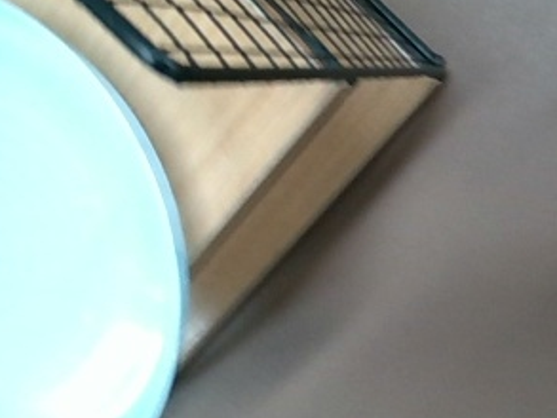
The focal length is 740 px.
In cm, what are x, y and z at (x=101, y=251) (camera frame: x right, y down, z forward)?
(-5.8, 1.5, 26.2)

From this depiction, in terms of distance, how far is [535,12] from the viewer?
0.340 meters

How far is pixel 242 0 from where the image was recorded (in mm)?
215

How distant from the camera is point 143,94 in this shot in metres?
0.251

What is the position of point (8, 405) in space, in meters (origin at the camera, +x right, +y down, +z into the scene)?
(-0.100, 0.075, 0.299)

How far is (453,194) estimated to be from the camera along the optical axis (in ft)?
1.225

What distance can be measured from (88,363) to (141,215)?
0.213 ft

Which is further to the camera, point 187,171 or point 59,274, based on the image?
point 59,274

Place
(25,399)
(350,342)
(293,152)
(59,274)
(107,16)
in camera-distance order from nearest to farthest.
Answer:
(107,16), (293,152), (59,274), (25,399), (350,342)

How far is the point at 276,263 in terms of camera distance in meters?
0.417

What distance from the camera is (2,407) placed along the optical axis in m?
0.300

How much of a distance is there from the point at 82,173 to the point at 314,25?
0.091 metres

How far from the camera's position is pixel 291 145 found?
0.778 ft

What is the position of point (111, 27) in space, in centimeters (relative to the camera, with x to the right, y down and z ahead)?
(-3.0, -3.4, 14.4)

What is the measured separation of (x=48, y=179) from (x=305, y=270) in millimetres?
182

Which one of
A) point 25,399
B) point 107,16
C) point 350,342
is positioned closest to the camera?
point 107,16

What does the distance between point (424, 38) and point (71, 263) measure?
7.93 inches

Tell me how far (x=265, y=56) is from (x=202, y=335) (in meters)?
0.266

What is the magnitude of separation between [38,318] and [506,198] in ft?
0.723

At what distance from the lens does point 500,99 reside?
1.162ft

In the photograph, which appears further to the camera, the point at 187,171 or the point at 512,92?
the point at 512,92

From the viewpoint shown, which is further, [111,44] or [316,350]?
[316,350]

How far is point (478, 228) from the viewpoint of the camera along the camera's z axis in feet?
1.218
